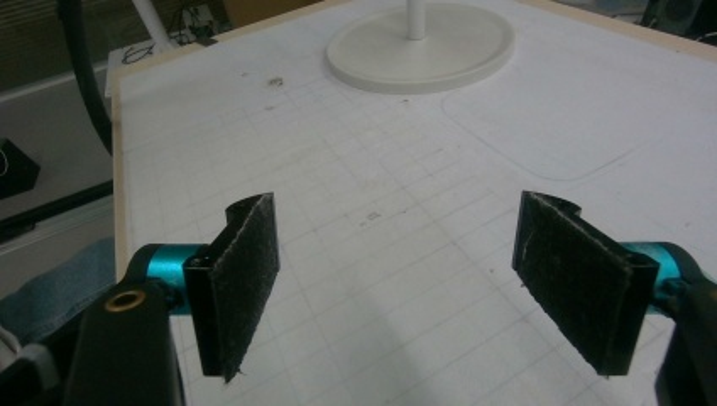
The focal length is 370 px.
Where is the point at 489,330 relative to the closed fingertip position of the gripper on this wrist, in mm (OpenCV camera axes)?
(57, 59, 73)

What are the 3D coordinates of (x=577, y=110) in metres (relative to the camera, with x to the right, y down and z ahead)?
(0.180, -0.075, 0.300)

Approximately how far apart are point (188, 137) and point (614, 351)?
36.9 cm

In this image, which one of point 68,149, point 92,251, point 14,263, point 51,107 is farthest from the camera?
point 51,107

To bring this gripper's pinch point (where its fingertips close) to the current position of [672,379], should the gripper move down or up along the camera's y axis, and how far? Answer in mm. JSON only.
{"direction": "down", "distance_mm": 23}

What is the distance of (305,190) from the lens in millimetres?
279

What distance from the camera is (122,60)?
194.2cm

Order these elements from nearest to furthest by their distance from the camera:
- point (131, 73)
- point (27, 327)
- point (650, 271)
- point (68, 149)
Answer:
point (650, 271)
point (27, 327)
point (131, 73)
point (68, 149)

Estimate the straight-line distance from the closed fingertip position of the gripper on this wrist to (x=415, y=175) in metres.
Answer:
0.17

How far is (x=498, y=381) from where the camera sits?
0.554 feet

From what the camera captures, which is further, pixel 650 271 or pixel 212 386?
pixel 212 386

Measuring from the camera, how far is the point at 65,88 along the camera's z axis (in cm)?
210.6

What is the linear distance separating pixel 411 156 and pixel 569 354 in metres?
0.17

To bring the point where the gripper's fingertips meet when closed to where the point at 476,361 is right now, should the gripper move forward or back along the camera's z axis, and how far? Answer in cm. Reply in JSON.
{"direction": "forward", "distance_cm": 6.4}

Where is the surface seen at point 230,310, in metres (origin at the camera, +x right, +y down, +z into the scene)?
(-0.026, 0.022, 0.076)

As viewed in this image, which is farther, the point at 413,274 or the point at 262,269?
the point at 413,274

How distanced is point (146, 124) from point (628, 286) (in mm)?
433

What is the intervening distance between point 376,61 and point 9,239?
1504 mm

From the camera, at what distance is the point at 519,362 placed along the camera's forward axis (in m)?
0.17

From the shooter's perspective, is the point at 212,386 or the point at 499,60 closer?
the point at 212,386

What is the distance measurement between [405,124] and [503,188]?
0.11 m

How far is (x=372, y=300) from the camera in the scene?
0.678 feet

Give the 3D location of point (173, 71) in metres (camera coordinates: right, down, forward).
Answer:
(-0.240, -0.169, 0.473)

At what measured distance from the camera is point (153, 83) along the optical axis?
45.7 cm

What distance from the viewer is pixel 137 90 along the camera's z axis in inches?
17.73

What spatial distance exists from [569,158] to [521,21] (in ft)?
0.83

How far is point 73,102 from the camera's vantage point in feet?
6.46
